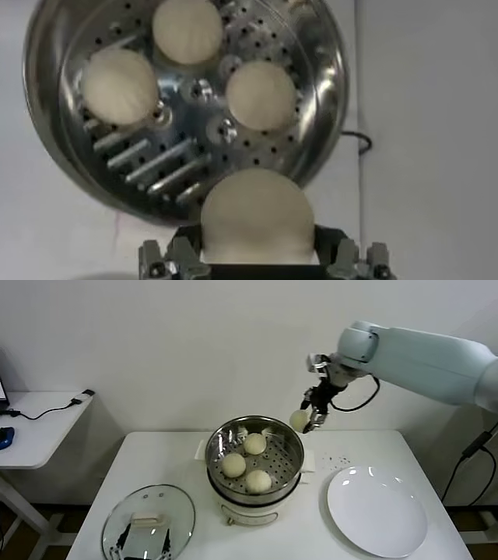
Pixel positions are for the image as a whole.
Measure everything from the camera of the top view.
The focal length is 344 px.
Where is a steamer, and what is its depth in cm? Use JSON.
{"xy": [320, 37], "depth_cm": 35.1}
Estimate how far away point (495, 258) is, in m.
0.570
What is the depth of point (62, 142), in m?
0.313
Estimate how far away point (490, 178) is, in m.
0.601
